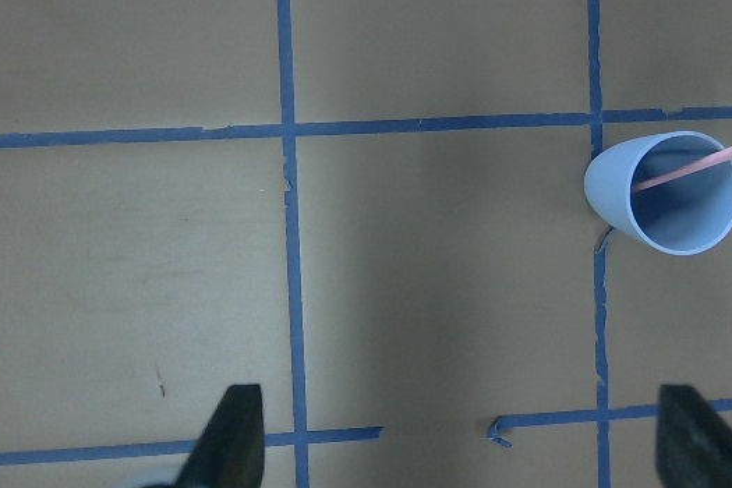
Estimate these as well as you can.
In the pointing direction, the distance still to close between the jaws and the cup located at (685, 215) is 296mm.
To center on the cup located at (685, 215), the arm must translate right.
